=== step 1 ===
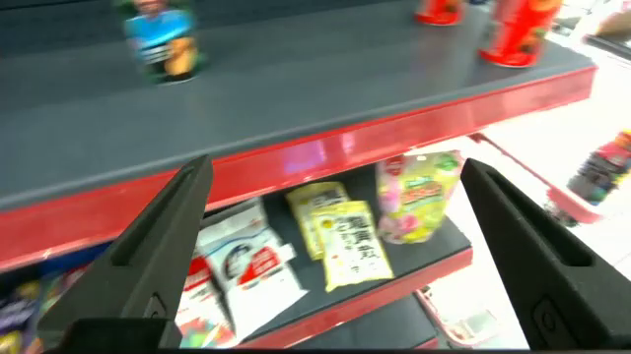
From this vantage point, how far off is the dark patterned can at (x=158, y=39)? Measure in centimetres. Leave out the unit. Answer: 32.0
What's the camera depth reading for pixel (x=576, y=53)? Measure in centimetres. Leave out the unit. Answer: 40.1
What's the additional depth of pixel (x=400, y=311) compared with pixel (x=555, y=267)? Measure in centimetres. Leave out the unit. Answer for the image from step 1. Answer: 91.0
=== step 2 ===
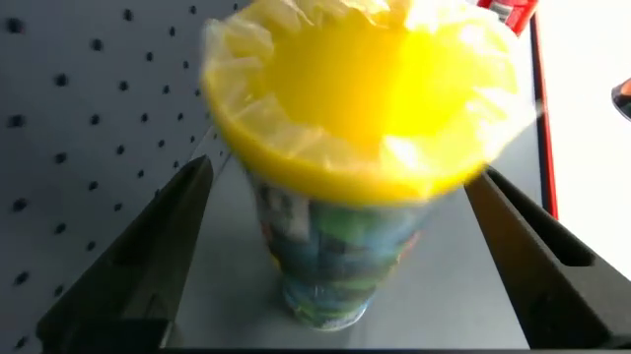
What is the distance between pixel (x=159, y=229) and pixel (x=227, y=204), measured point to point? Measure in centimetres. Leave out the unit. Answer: 20.2
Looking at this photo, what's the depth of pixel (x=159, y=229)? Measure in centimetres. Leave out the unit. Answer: 8.8
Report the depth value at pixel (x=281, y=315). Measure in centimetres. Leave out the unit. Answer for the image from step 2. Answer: 23.7
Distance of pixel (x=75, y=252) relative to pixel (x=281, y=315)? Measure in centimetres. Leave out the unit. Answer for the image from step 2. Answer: 13.6
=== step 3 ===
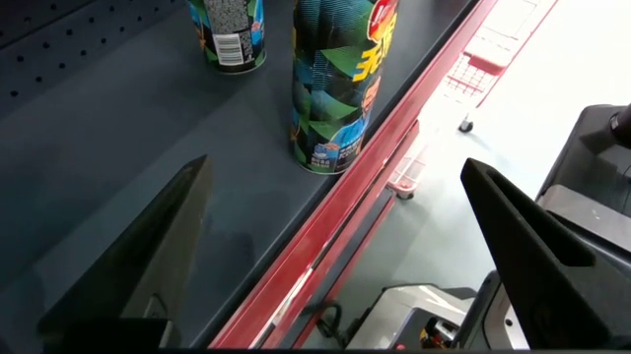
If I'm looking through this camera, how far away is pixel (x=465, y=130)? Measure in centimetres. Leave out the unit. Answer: 164.2
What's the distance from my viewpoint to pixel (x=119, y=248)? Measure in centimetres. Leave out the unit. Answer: 8.1
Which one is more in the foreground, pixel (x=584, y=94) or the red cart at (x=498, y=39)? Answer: red cart at (x=498, y=39)
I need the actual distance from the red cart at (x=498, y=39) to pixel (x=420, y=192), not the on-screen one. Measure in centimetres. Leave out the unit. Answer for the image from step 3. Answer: 76.0
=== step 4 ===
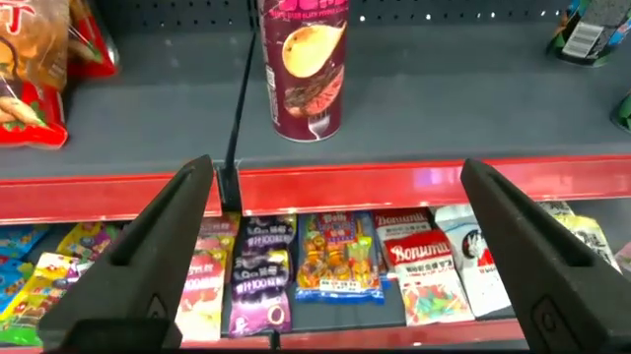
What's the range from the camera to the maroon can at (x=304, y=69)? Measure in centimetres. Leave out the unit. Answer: 23.7
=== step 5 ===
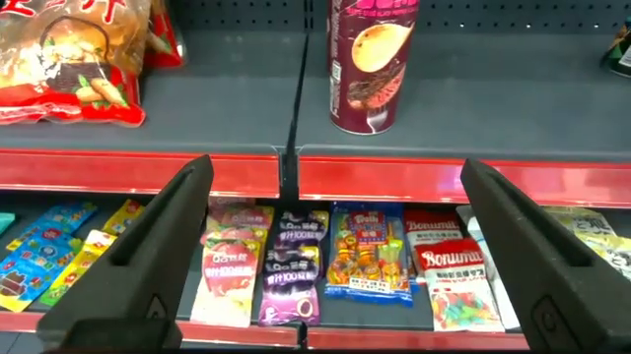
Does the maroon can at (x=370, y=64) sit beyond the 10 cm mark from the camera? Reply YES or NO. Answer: YES
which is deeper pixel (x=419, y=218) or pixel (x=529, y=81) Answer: pixel (x=419, y=218)
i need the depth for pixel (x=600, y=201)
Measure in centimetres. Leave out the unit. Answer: 28.3
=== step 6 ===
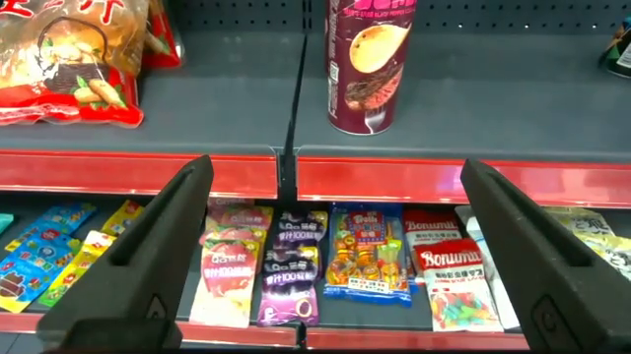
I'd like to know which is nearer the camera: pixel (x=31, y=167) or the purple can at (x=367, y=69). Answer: purple can at (x=367, y=69)
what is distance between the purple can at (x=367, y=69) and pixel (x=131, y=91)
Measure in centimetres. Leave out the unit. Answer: 25.0
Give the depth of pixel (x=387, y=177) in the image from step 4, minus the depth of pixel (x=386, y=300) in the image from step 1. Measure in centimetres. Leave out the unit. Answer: -38.7
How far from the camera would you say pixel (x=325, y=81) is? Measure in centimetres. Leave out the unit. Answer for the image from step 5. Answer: 37.8
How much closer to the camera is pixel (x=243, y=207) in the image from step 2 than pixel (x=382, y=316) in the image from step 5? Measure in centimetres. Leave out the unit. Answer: 30.0
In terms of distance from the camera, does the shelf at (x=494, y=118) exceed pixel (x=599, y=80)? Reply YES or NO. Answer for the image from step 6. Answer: NO
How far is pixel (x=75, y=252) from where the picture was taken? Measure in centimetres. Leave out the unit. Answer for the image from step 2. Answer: 17.7
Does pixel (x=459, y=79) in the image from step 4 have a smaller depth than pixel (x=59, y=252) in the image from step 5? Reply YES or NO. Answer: YES
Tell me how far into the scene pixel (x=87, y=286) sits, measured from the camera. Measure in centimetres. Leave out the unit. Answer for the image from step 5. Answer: 7.1
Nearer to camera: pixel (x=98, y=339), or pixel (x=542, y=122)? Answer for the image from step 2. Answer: pixel (x=98, y=339)
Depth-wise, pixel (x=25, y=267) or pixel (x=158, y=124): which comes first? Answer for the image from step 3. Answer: pixel (x=25, y=267)
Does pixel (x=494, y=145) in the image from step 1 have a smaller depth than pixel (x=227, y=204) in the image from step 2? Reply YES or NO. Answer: NO
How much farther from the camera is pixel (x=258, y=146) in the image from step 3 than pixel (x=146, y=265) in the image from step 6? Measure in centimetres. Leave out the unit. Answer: 23.0
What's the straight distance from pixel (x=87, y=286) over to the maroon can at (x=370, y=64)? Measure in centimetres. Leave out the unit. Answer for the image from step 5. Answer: 23.7
